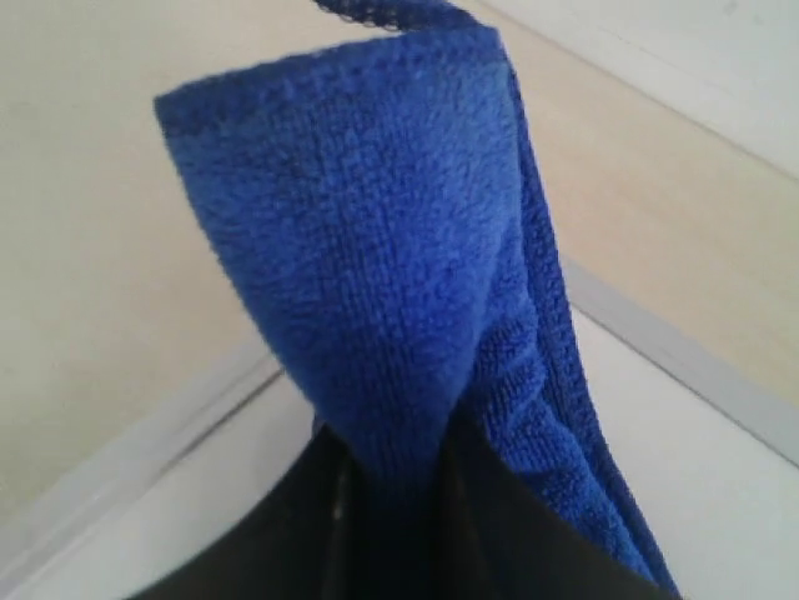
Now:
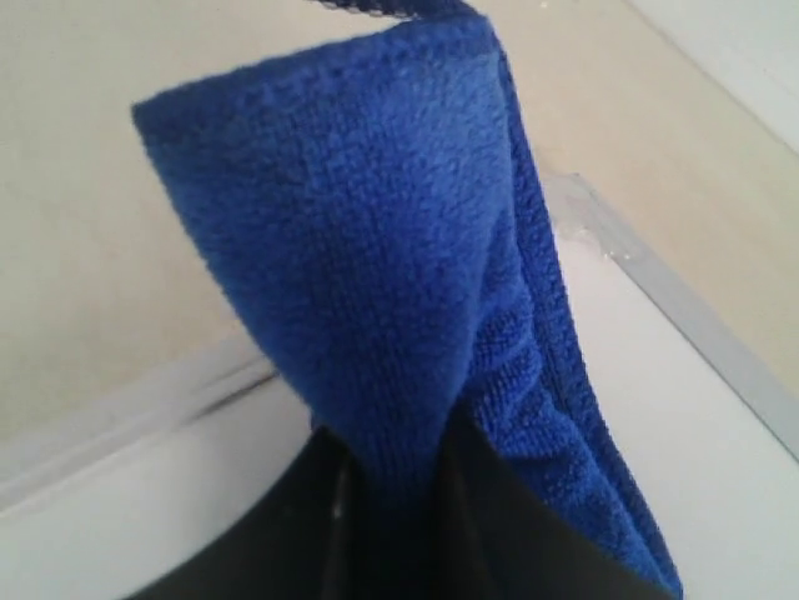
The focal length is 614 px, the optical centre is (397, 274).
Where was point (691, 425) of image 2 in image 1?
[613, 416]
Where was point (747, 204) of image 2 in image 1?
[642, 186]
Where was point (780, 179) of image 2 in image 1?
[673, 153]
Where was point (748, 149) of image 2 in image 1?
[636, 132]
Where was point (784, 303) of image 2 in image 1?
[693, 272]
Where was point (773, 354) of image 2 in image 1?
[688, 325]
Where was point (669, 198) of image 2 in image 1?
[564, 199]
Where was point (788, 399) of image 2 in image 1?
[708, 366]
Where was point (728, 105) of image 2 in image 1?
[611, 96]
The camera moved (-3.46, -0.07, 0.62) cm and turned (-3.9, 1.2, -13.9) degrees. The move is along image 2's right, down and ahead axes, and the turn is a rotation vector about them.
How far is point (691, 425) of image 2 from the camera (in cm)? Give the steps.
Same point in image 1: (613, 416)
Lens distortion: small
Corrected for the turn = (613, 416) rotated by (3.9, -1.2, 13.9) degrees = (561, 417)
Shift in x = 561 - 691 = -130 px
Pixels from centre = 561 - 397 = 164 px
Depth = (focal length * move right - pixels from centre * move ahead) / shift = (614 * (-3.46) - 164 * 0.62) / (-130) = (-2124.44 - 101.68) / (-130) = -2226.12 / (-130) = 17.1 cm
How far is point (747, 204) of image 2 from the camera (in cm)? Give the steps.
Same point in image 1: (642, 186)
Lens distortion: small
Corrected for the turn = (642, 186) rotated by (3.9, -1.2, 13.9) degrees = (648, 204)
Shift in x = 648 - 747 = -99 px
Pixels from centre = 648 - 397 = 251 px
Depth = (focal length * move right - pixels from centre * move ahead) / shift = (614 * (-3.46) - 251 * 0.62) / (-99) = (-2124.44 - 155.62) / (-99) = -2280.06 / (-99) = 23.0 cm
